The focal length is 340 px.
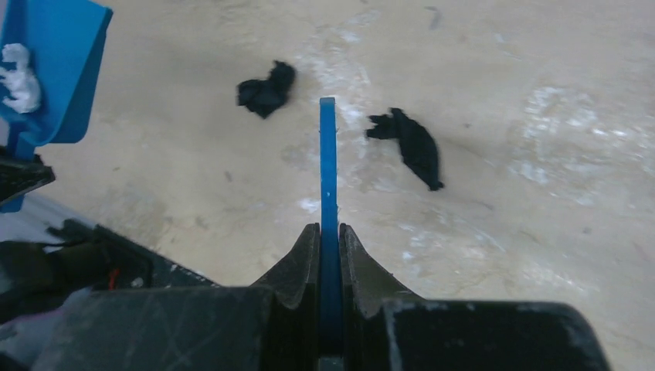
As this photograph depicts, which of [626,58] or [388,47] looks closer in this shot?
[626,58]

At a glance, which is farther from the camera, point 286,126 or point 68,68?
point 286,126

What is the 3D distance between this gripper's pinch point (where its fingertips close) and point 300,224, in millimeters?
218

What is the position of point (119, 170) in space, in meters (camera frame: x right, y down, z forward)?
(-0.307, -0.028, 0.475)

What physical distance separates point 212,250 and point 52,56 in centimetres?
25.2

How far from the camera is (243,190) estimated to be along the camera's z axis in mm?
389

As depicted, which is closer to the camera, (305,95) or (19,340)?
(305,95)

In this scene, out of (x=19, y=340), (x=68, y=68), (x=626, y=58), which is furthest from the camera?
(x=19, y=340)

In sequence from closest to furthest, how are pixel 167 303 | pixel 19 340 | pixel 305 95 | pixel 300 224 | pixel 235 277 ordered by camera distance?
1. pixel 167 303
2. pixel 305 95
3. pixel 300 224
4. pixel 235 277
5. pixel 19 340

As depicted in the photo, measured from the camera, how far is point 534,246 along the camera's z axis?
10.80 inches

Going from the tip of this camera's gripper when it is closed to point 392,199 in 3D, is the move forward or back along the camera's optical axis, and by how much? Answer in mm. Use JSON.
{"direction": "forward", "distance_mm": 170}

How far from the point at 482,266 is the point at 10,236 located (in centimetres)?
80.6

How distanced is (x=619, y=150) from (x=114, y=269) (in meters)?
0.605

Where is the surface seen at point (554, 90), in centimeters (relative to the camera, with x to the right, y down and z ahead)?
(16.9, -7.7, 25.4)

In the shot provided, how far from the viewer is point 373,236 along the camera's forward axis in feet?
1.086

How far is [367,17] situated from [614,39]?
190 mm

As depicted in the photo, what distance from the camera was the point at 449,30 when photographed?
10.95 inches

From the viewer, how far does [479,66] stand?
27.3 centimetres

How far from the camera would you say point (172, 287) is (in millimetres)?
456

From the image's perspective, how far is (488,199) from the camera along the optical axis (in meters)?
0.284

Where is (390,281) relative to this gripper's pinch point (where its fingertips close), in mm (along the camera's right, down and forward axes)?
(17, -2, -60)

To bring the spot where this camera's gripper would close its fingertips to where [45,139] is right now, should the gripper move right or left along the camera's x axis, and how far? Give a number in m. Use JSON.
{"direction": "left", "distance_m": 0.215}

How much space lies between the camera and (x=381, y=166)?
31.8 cm

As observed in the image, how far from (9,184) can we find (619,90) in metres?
0.458

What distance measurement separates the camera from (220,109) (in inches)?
15.23

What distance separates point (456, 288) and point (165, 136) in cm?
38.5

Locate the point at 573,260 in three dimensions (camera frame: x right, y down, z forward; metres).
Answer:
(0.191, 0.056, 0.264)
